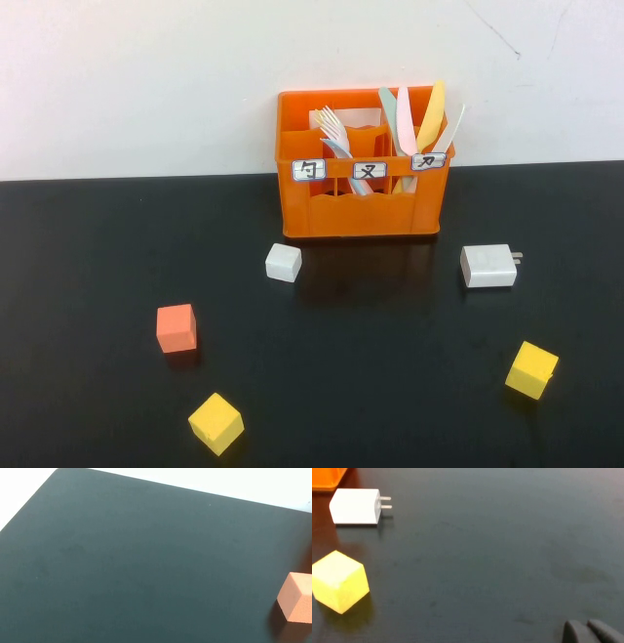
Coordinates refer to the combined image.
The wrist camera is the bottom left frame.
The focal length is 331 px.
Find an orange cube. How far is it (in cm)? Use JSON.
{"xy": [305, 598], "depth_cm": 32.3}
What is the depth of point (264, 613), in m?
0.343
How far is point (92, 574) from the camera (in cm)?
34.7
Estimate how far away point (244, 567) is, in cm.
40.6
